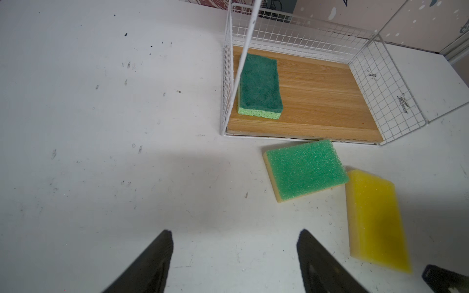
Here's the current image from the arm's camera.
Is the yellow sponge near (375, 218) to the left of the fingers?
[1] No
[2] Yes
1
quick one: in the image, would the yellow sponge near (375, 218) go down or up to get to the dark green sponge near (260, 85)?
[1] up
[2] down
1
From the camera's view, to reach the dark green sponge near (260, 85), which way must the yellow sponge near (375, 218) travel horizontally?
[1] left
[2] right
1
